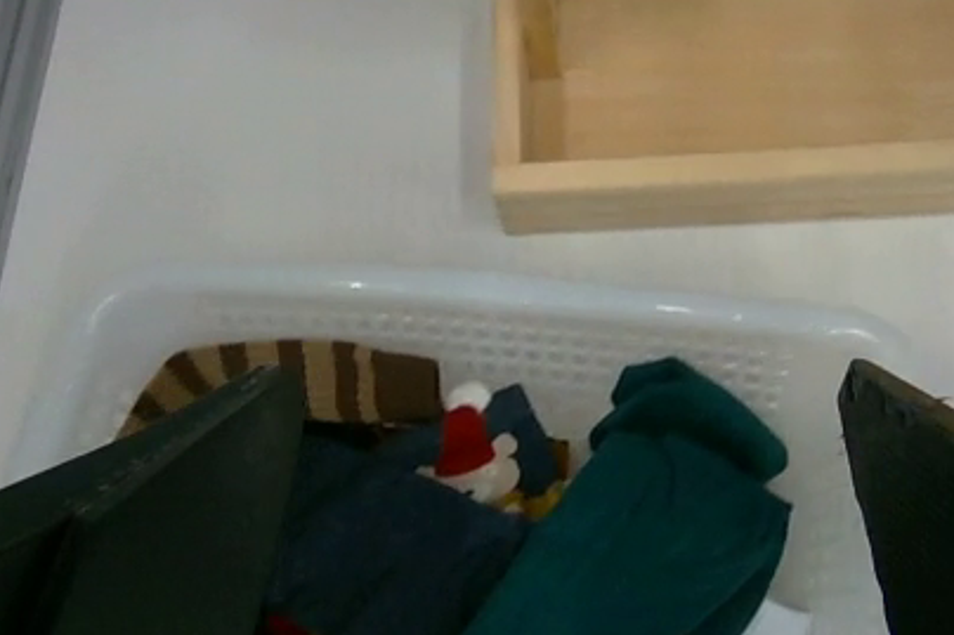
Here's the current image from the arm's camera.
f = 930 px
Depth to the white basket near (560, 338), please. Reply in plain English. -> Maybe 382 millimeters.
